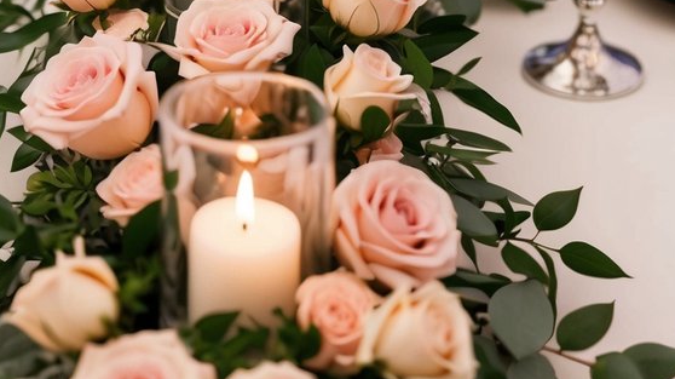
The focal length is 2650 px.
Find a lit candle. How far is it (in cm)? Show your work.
Pixel: (243, 257)
Edges: (237, 310), (251, 173)
Size in the image = sqrt((251 - 237)^2 + (310 - 173)^2) = 138 px
Real size ≈ 6.8 cm
Depth = focal length * real size / size in the image = 2650 * 6.8 / 138 = 130.6 cm
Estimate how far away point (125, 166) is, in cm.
140.3
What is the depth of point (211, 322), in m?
1.293
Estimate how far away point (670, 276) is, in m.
1.562
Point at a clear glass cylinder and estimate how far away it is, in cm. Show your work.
Pixel: (243, 194)
Edges: (229, 311), (258, 73)
Size in the image = sqrt((258 - 229)^2 + (311 - 73)^2) = 240 px
Real size ≈ 11.9 cm
Depth = focal length * real size / size in the image = 2650 * 11.9 / 240 = 131.4 cm
